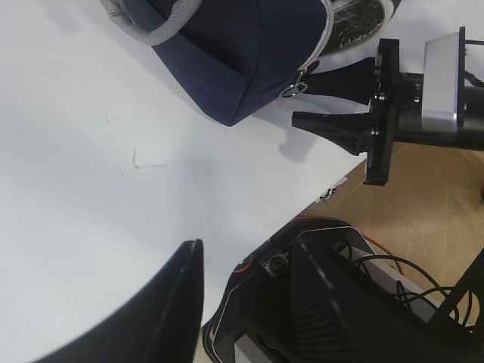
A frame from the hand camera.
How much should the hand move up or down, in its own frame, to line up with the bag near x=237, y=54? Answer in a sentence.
The gripper should go 2.1 inches up.
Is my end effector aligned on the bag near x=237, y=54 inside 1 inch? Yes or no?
no
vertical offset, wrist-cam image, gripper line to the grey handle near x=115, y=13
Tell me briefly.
3.2 inches up.
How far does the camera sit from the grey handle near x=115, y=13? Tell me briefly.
Roughly 12.2 inches from the viewpoint.
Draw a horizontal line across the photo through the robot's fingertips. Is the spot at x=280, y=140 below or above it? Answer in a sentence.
The spot at x=280, y=140 appears above the robot's fingertips in the photo.
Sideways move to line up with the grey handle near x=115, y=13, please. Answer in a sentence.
I'd say 4.3 inches left.
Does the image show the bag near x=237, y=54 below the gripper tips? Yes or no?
No.
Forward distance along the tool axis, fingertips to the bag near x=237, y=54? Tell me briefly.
Approximately 7.2 inches.
